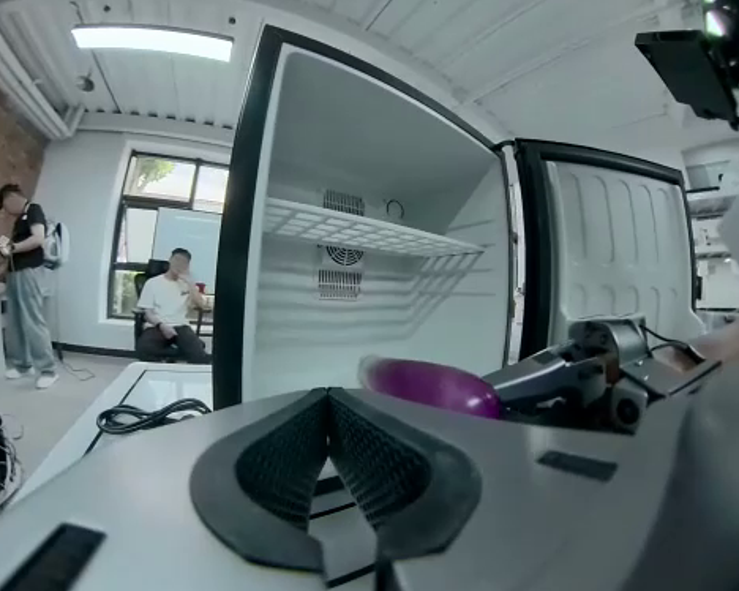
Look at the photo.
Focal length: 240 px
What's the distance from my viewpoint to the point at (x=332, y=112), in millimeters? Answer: approximately 249 millimeters
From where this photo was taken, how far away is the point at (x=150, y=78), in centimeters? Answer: approximately 113.0 centimeters
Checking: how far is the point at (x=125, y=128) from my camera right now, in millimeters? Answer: approximately 1504 millimeters
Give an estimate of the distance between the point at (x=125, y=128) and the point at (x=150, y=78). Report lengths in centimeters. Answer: approximately 90.4 centimeters
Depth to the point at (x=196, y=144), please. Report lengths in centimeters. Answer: approximately 215.4 centimeters
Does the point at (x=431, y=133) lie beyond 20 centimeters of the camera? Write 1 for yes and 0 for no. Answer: 1
